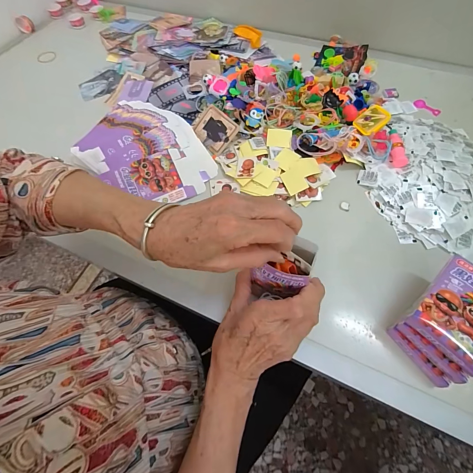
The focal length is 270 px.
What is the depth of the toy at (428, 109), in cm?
50.6
